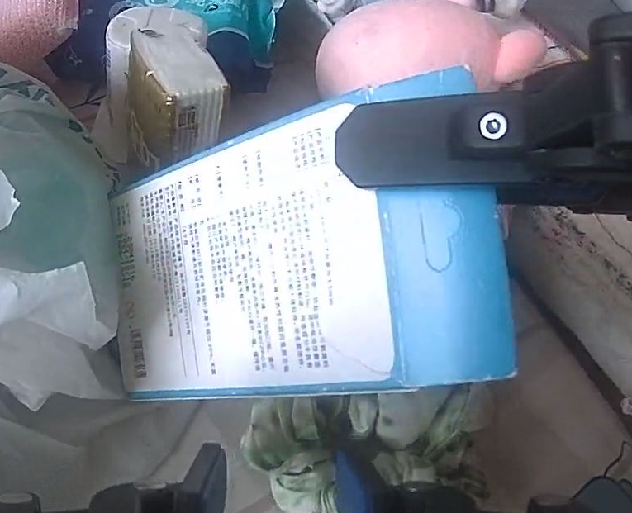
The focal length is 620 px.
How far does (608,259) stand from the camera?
0.863 ft

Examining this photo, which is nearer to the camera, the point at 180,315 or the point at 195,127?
the point at 180,315

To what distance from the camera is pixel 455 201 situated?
0.131 metres

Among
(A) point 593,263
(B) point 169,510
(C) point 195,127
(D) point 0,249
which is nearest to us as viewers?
(B) point 169,510

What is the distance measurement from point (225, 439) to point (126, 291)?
62mm

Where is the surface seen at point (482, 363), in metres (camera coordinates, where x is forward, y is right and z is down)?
(0.128, 0.036, 0.023)

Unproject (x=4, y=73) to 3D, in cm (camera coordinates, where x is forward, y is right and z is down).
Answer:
(20.7, -11.6, -7.2)

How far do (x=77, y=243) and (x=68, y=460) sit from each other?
0.066 m

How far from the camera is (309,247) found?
144 mm

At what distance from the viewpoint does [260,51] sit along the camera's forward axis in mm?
326

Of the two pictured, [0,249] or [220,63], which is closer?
[0,249]

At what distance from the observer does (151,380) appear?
17.6 centimetres

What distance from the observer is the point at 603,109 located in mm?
79

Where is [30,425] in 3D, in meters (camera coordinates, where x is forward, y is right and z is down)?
(0.159, -0.081, 0.047)

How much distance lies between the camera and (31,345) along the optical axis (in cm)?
14.8

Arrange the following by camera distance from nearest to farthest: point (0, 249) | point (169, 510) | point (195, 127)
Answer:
point (169, 510), point (0, 249), point (195, 127)

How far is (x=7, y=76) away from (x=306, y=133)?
13.5 centimetres

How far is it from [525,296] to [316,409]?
149 millimetres

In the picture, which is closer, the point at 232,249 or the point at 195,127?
the point at 232,249

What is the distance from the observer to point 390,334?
5.20 inches

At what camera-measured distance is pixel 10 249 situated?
0.494 ft

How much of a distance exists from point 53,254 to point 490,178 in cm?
11.4
